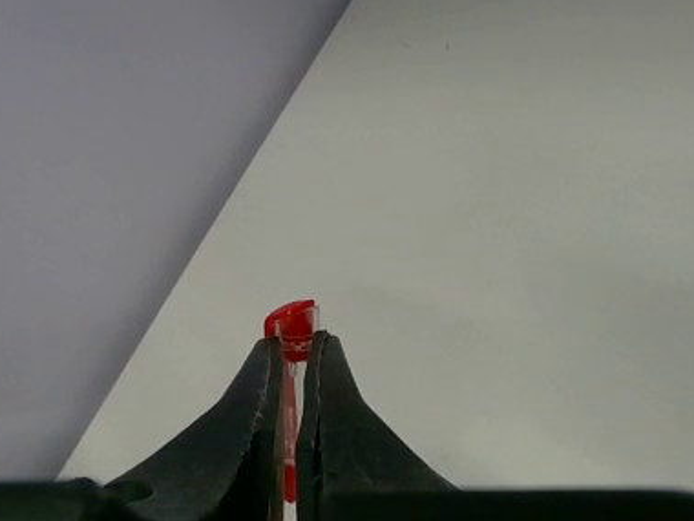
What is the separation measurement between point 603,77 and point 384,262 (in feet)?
0.608

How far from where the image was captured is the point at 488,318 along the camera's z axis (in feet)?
1.379

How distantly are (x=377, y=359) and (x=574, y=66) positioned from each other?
23.3cm

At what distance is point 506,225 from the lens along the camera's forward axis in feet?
1.474

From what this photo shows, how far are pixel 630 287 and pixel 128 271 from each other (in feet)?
1.532

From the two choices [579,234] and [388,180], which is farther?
[388,180]

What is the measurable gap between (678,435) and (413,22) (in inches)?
17.52

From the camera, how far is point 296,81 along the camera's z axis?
748mm

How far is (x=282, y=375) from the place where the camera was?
0.120m

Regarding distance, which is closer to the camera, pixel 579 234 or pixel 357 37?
pixel 579 234

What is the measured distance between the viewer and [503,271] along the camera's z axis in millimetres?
433

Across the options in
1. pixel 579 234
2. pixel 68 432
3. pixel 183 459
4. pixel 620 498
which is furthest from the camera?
pixel 68 432

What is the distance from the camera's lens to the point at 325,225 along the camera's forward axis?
0.573 metres

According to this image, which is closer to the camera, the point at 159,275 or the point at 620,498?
the point at 620,498

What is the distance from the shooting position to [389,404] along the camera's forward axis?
0.436 m

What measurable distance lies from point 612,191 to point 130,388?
43.9 cm

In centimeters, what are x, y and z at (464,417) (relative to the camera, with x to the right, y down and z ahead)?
(6.4, 8.6, 39.7)

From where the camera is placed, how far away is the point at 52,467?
26.37 inches

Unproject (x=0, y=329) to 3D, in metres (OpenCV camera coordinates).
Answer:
(-0.302, 0.060, 0.618)

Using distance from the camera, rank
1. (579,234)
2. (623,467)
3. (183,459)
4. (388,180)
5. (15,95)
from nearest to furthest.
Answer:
1. (183,459)
2. (623,467)
3. (579,234)
4. (388,180)
5. (15,95)

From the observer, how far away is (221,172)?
71.8 cm

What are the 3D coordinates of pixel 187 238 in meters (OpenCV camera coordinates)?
(-0.158, -0.022, 0.710)

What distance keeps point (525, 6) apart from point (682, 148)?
21.1 centimetres
